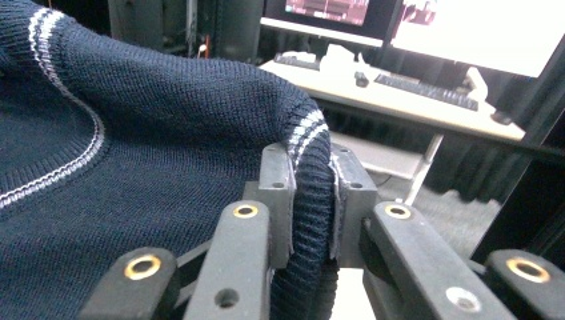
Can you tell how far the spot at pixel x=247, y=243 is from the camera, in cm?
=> 6.1
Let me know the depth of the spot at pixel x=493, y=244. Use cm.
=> 107.2
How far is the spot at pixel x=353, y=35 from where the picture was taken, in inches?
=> 48.6
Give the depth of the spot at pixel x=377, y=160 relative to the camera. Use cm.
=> 160.3
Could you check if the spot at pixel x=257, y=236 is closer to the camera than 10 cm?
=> yes
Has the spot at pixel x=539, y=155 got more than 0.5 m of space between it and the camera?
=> yes
